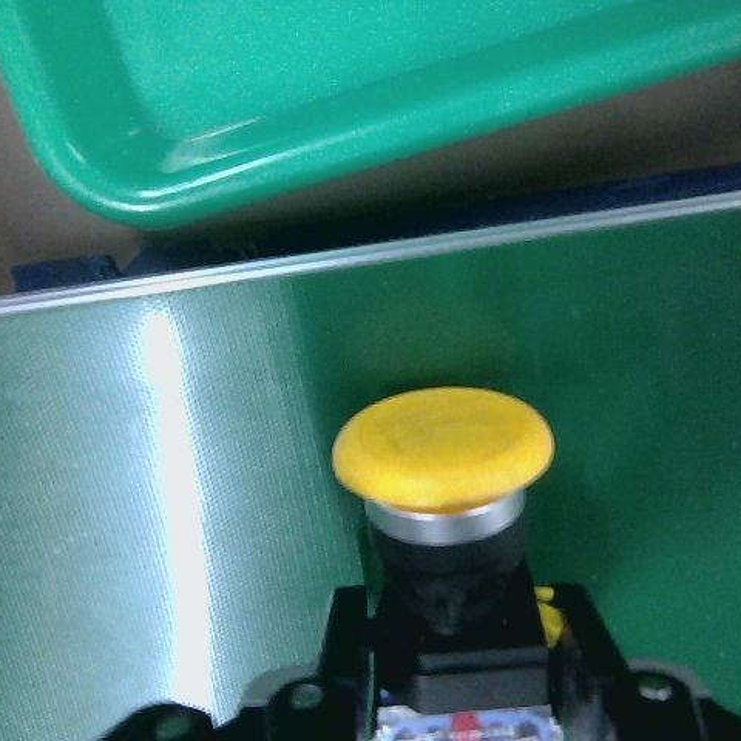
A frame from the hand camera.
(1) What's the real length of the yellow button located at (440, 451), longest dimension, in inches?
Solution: 1.6 inches.
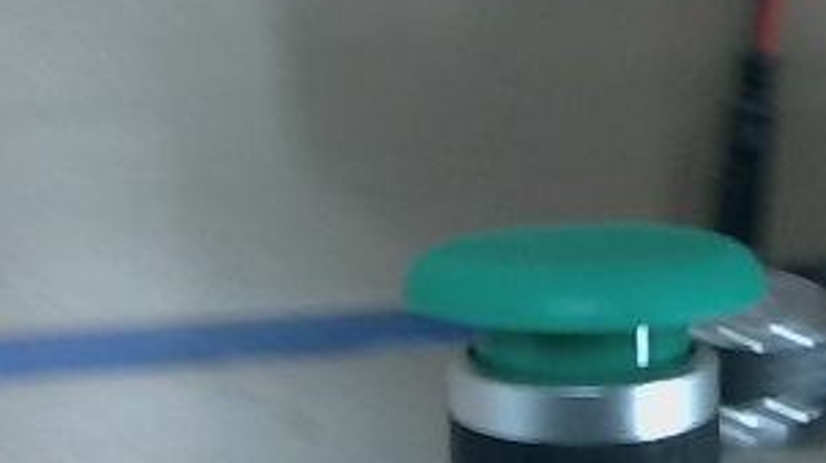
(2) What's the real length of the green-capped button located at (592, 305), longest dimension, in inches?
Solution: 1.5 inches.
